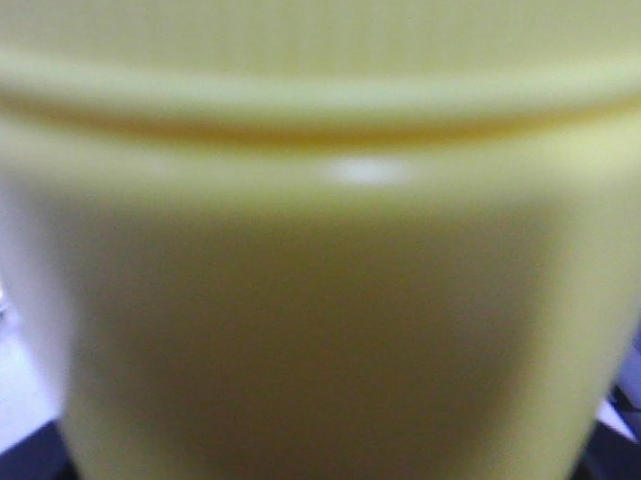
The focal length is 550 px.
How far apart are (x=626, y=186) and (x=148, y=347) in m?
0.241

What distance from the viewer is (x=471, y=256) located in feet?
0.547

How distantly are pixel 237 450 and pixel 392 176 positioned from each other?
11.8 centimetres

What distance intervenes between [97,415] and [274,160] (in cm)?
9.4

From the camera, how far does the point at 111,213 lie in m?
0.170

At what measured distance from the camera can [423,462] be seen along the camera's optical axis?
0.286ft

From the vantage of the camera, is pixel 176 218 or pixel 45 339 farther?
pixel 45 339

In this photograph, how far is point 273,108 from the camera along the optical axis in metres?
0.207

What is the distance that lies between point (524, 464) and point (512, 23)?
260 mm

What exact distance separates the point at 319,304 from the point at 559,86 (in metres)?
0.251

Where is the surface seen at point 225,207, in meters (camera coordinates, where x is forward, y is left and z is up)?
(0.086, 0.015, 0.005)

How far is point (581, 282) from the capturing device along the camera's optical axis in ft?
0.773

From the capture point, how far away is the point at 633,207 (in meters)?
0.273

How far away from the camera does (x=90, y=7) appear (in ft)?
0.536

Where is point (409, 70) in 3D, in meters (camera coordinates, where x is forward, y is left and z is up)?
(0.260, -0.041, 0.079)

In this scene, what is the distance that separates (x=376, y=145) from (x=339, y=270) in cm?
13.5

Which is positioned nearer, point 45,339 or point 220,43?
point 45,339

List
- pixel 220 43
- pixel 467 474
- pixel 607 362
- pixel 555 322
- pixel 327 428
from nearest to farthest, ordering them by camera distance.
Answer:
pixel 467 474, pixel 327 428, pixel 555 322, pixel 220 43, pixel 607 362

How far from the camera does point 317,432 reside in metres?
0.124

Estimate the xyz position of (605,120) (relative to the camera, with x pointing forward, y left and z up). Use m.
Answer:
(0.283, -0.142, 0.060)

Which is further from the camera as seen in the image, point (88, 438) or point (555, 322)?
point (555, 322)

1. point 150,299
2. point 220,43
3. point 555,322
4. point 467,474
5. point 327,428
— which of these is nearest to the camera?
point 467,474

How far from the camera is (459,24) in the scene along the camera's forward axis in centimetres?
27.2
